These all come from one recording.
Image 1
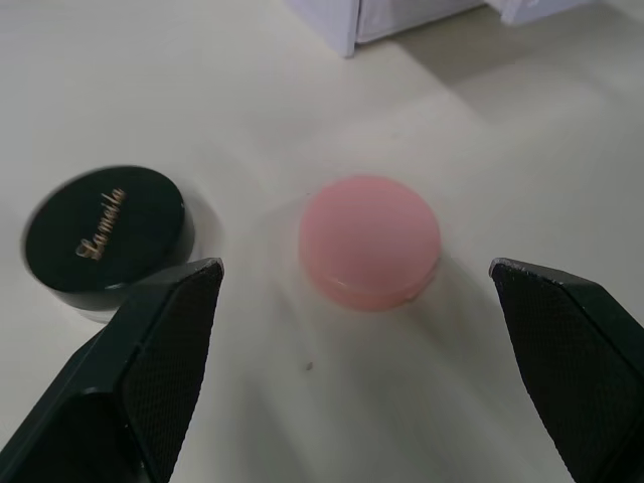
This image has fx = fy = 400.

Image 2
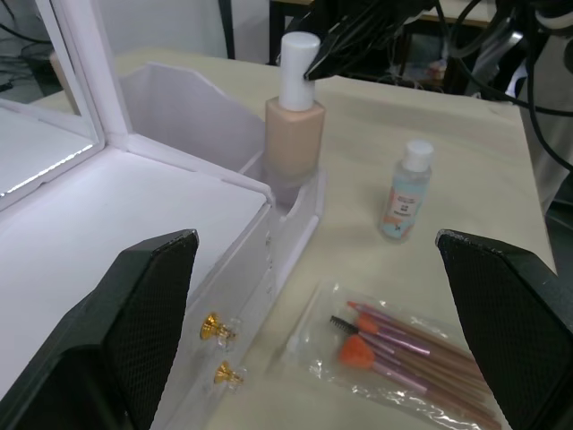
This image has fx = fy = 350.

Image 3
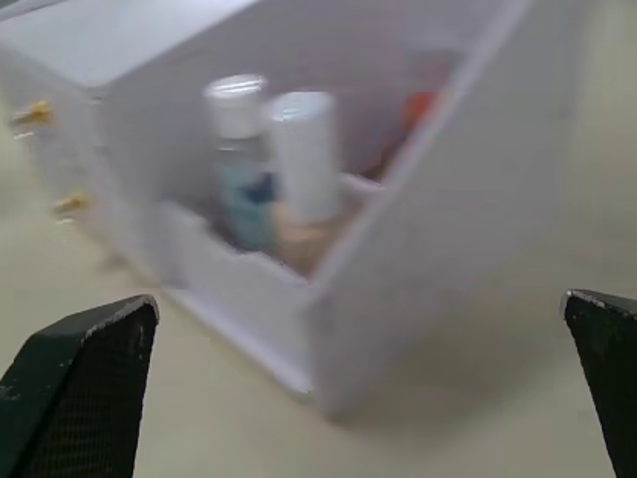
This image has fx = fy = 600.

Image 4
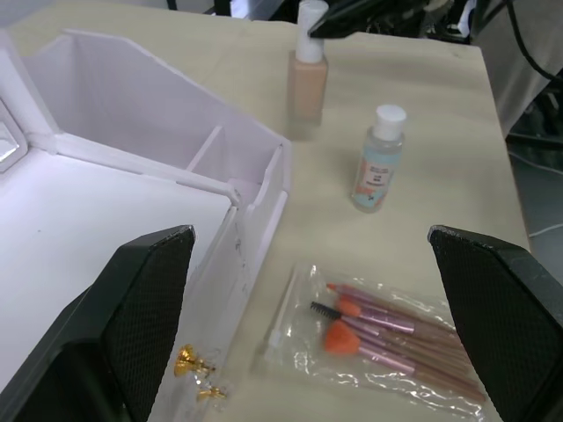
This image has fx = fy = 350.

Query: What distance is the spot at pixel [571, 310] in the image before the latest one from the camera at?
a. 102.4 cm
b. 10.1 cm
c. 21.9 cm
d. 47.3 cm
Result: b.
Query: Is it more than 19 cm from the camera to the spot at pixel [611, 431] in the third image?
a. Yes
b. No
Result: b.
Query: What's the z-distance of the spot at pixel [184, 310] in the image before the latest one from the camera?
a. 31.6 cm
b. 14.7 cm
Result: a.
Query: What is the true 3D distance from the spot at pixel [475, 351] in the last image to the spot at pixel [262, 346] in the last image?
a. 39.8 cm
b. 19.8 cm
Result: b.
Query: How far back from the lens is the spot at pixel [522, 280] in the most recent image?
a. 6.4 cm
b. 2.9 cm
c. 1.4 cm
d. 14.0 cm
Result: a.
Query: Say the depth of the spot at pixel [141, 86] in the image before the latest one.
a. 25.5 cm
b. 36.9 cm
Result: a.
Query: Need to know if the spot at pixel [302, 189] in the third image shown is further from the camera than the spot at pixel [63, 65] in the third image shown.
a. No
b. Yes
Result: a.
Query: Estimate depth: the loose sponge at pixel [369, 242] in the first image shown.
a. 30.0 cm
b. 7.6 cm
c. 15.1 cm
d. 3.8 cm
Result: c.
